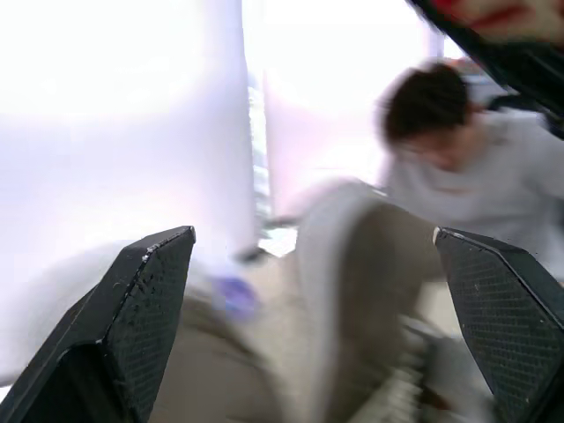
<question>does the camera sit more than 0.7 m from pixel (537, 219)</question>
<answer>yes</answer>
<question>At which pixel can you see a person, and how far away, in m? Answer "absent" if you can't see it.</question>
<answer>(459, 149), 0.846 m</answer>
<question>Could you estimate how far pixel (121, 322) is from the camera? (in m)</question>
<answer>about 0.063 m</answer>
